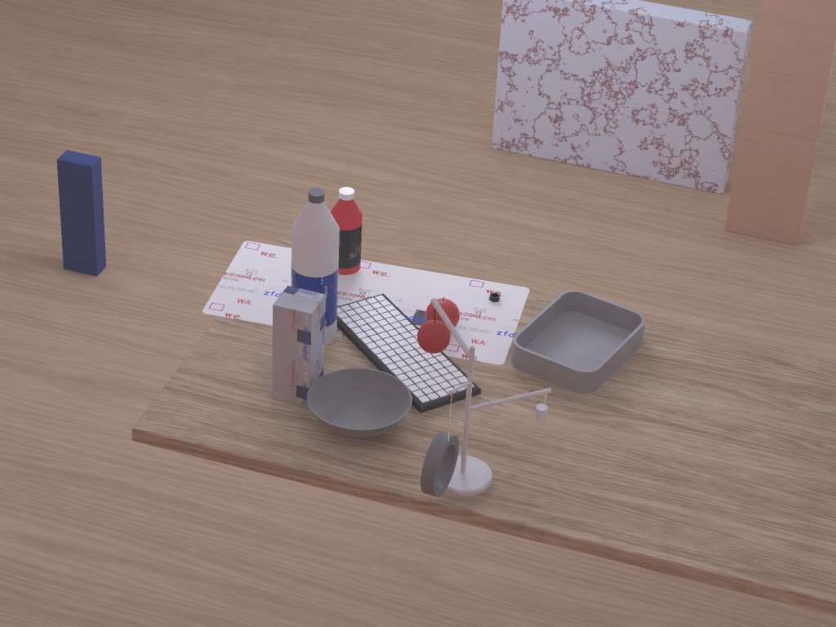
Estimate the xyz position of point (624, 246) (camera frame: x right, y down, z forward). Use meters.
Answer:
(0.582, -0.189, 5.468)

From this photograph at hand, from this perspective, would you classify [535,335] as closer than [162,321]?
Yes

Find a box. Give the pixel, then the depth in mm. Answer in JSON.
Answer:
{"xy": [297, 343], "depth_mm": 3446}

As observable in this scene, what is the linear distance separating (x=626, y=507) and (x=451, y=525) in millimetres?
1148

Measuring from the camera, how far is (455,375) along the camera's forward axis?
3586mm

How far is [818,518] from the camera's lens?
10.886 ft

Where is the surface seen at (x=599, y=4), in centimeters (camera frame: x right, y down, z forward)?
(51.8, -88.1, 554.5)

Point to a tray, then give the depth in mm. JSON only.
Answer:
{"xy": [578, 341], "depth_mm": 3722}

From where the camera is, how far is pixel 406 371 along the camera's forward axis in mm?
3589

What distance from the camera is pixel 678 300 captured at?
5.249 meters

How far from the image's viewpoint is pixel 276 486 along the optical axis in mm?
4507

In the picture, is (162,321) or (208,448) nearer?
(208,448)

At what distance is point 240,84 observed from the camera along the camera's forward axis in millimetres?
6173

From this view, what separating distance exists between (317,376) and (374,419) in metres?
0.132

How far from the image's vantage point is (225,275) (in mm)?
3860

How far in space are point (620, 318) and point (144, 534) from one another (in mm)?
1255

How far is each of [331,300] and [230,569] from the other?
0.894m

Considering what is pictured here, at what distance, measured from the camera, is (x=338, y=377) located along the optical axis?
11.555ft

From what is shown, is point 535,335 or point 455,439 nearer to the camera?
point 455,439
